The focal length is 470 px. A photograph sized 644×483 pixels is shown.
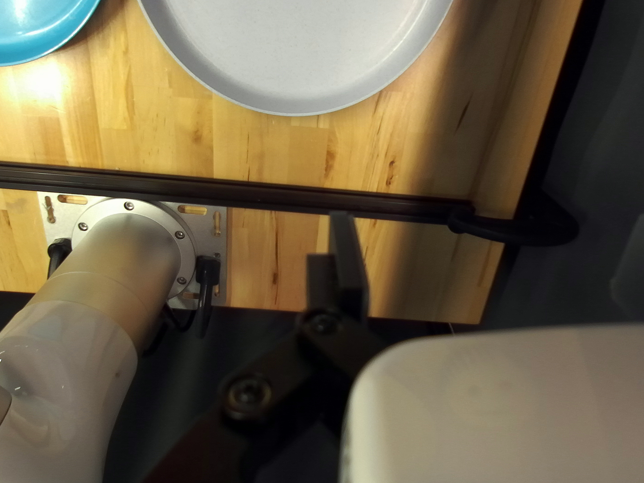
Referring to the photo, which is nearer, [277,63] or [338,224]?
[338,224]

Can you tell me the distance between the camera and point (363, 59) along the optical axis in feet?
1.32

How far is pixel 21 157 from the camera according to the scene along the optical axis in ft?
1.43

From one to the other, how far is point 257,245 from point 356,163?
0.13 metres

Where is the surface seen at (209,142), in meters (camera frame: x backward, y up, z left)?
(-0.436, 0.092, 0.104)

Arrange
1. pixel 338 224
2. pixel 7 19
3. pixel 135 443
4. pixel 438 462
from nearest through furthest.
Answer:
pixel 438 462, pixel 338 224, pixel 7 19, pixel 135 443

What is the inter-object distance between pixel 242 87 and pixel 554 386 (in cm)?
38.2

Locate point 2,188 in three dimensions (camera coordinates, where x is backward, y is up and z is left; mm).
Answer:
(-435, 50, 304)

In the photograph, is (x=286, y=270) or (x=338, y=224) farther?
(x=286, y=270)

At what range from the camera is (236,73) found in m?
0.40

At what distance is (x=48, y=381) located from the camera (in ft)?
0.95

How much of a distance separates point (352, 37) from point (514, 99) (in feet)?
0.50

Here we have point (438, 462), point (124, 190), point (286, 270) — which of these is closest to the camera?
point (438, 462)

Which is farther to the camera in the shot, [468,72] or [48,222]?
[48,222]

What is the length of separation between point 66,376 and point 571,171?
18.65 inches

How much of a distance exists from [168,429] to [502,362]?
1.870 ft

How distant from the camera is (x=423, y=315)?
0.54m

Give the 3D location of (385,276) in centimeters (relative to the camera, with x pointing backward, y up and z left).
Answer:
(-50.8, -3.7, -6.6)

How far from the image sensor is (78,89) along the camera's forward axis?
409 millimetres

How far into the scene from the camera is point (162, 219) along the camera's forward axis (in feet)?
1.50

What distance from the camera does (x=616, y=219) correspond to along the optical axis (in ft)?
1.41

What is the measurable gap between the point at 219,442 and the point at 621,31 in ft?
1.60

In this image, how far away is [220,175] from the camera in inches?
17.78
